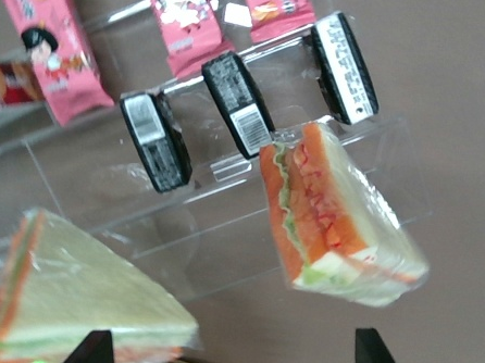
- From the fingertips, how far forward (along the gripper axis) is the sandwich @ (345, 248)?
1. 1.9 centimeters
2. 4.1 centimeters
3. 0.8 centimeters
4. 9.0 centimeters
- 2
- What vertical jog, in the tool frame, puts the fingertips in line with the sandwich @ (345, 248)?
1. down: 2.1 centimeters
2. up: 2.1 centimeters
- 2
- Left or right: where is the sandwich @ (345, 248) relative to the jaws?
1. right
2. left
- 1
